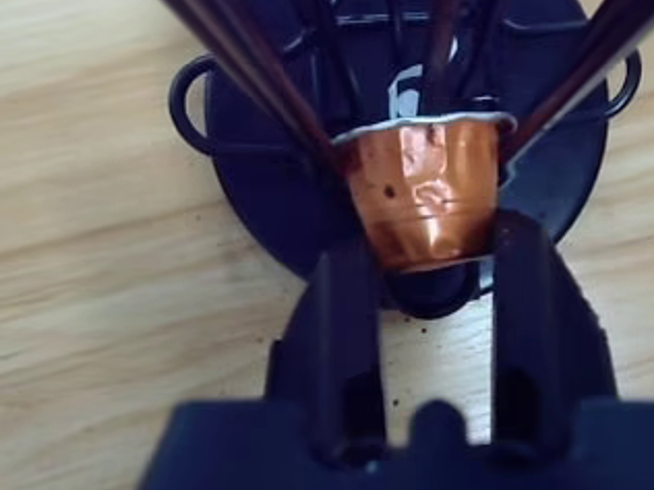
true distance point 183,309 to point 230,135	5 centimeters.
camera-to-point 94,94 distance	19 centimeters.
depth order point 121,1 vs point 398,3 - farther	Point 121,1.
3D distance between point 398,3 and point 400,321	9 centimeters.
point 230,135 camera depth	17 centimeters.
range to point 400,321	17 centimeters.
